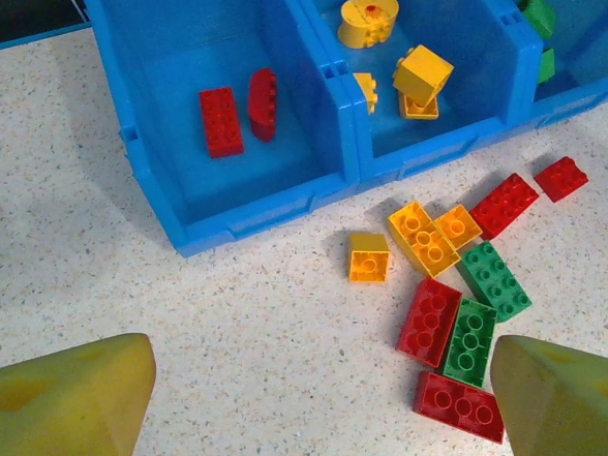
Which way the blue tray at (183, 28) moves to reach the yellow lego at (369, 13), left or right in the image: right.
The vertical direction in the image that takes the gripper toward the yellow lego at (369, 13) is up.
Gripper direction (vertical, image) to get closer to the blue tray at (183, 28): up.
